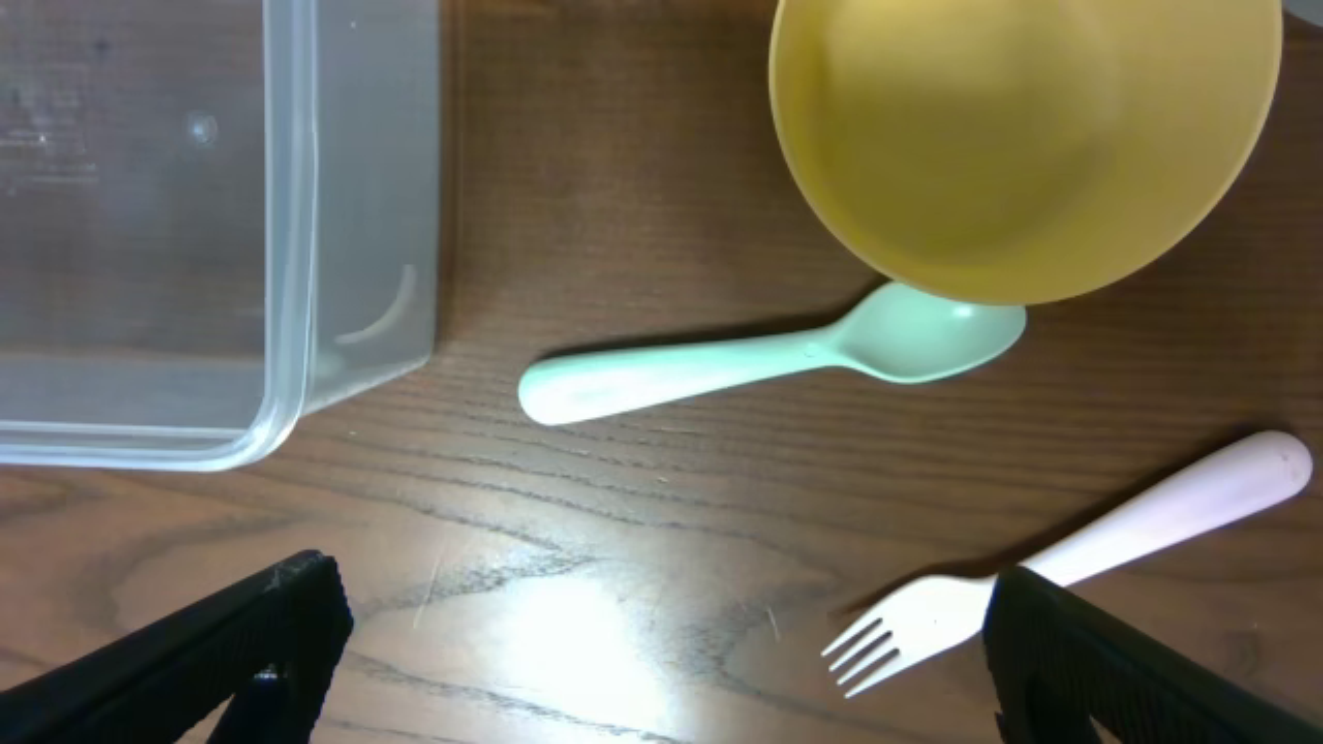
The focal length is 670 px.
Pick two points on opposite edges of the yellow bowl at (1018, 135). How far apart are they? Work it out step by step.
True size: about 10.7 cm
Opposite edges: (784, 151), (1249, 151)
Size in pixels = 1249 - 784 = 465 px
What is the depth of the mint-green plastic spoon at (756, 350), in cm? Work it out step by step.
True size: about 16.0 cm
Opposite edges: (523, 377), (1026, 319)
Size in pixels = sqrt((1026 - 523)^2 + (377 - 319)^2) = 506 px
Depth = focal length * true size / size in pixels = 670 * 16.0 / 506 = 21.2 cm
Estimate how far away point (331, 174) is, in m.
0.227
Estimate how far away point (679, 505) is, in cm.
23.0
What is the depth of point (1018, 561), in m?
0.221
